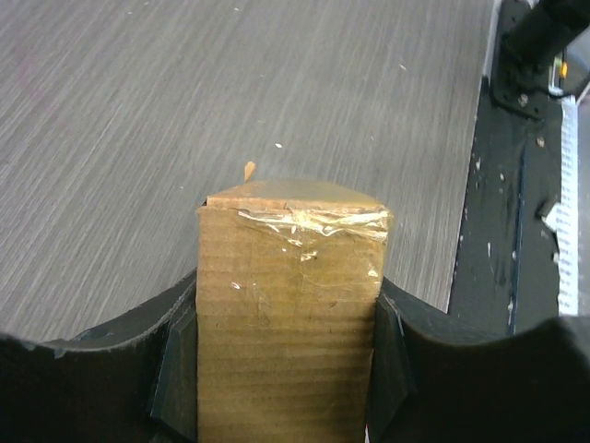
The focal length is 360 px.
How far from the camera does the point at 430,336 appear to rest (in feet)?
0.218

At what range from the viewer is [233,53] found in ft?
1.205

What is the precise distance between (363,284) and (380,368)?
22mm

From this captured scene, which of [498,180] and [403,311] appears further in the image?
[498,180]

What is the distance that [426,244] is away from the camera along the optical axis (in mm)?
331

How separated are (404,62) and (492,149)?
14.0 centimetres

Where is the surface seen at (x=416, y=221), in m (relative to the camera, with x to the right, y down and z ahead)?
(0.113, -0.002, 0.338)

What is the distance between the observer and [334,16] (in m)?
0.418

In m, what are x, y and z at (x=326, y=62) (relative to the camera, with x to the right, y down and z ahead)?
(0.033, -0.174, 0.389)

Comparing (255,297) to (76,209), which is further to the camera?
(76,209)

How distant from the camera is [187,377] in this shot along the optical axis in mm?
88

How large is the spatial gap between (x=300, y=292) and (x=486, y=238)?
0.310m

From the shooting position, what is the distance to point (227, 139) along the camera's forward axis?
329 millimetres

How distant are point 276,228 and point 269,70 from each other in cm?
31.7

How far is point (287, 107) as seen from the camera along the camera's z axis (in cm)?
35.6

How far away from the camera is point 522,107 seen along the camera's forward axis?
416mm

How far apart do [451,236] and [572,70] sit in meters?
0.331

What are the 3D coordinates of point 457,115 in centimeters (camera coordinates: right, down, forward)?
(18.0, -11.9, 40.0)

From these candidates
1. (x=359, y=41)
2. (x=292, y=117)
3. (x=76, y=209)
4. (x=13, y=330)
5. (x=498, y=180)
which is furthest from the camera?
(x=359, y=41)

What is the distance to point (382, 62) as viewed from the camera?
406mm

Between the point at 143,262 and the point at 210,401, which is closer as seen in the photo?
the point at 210,401

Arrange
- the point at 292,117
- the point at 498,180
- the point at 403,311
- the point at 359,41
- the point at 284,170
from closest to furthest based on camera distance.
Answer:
the point at 403,311 → the point at 284,170 → the point at 292,117 → the point at 498,180 → the point at 359,41

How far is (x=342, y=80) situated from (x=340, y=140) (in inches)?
3.01
